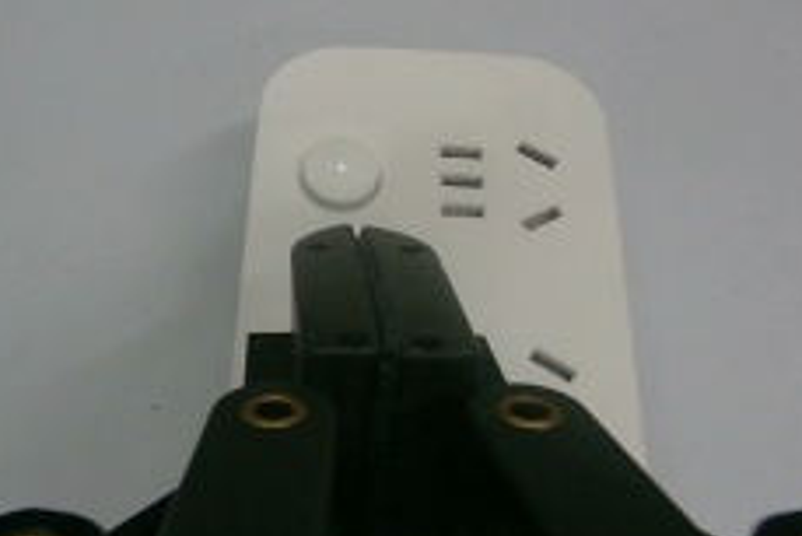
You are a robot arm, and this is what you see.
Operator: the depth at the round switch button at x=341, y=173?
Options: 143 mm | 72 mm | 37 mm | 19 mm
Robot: 143 mm
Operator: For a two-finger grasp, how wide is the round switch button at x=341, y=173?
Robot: 14 mm
